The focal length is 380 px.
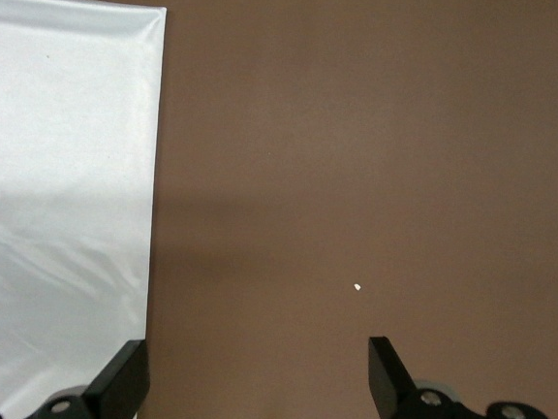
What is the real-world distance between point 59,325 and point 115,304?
0.283 feet

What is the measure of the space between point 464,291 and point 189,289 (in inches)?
16.23

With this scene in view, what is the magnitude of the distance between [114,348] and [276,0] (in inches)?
21.18

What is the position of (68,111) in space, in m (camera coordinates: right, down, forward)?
(-0.282, -0.132, 0.502)

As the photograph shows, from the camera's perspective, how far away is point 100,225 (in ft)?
1.712

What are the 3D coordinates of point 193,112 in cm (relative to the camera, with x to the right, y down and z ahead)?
(-11.7, -13.3, 51.2)

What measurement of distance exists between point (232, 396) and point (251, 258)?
215 mm

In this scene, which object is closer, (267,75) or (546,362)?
(267,75)

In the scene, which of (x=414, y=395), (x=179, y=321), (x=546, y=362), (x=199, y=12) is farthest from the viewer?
(x=546, y=362)

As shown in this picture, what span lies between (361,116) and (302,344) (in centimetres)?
34.4

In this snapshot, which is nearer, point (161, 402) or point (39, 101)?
point (39, 101)

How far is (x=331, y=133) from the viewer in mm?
525

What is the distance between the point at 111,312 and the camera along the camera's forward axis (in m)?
0.536

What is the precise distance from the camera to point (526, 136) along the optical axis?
1.770 feet

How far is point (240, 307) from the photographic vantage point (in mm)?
549

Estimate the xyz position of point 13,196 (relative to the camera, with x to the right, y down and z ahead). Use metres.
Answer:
(-0.363, -0.018, 0.511)

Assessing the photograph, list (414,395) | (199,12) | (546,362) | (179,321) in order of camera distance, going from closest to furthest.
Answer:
(414,395), (199,12), (179,321), (546,362)

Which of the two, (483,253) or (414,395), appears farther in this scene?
(483,253)

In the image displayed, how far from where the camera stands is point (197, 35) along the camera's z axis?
1.641ft

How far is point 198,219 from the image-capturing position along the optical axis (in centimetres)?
53.0

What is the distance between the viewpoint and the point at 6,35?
486mm

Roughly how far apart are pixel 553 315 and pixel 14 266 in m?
0.806

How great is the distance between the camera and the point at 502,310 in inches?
22.49
